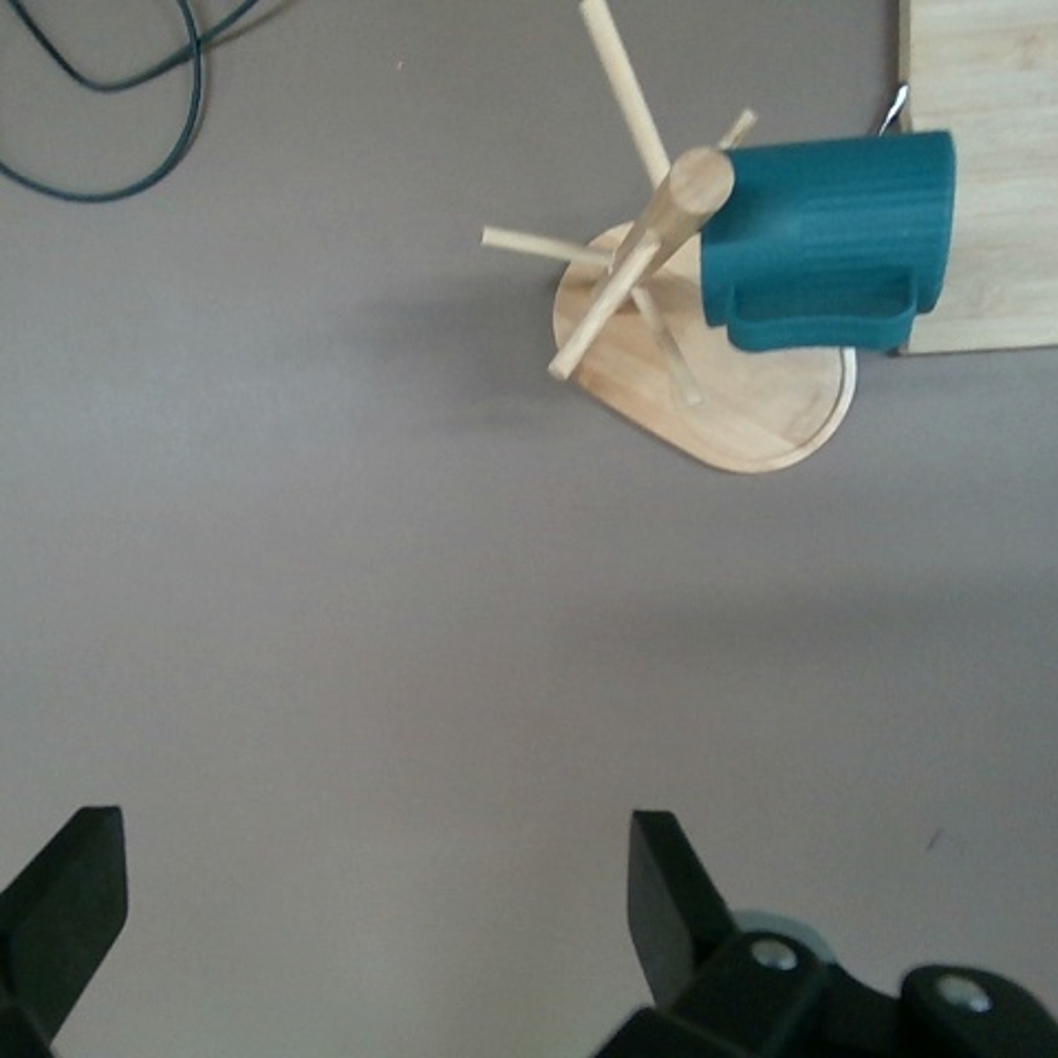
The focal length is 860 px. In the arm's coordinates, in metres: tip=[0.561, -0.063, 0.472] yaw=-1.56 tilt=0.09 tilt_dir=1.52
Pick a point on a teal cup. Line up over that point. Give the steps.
Teal cup: pixel (827, 243)
Where the gripper would land: (473, 567)
Gap right in the image ~ 0.163 m
Gap up in the image ~ 0.165 m
Image right, in the arm's axes = (cos(yaw), sin(yaw)) = (cos(-1.56), sin(-1.56)) = (0.011, -1.000)
Image up, in the arm's axes = (-sin(yaw), cos(yaw)) = (1.000, 0.011)
Move = gap right * image right + gap up * image up = 0.163 * (0.011, -1.000) + 0.165 * (1.000, 0.011) = (0.167, -0.161) m
New position = tip + move = (0.561, -0.063) + (0.167, -0.161) = (0.728, -0.224) m
Distance to move = sqrt(0.167**2 + (-0.161)**2) = 0.232 m
Lined up before moving (within 0.02 m)? 0.232 >= 0.02, so no
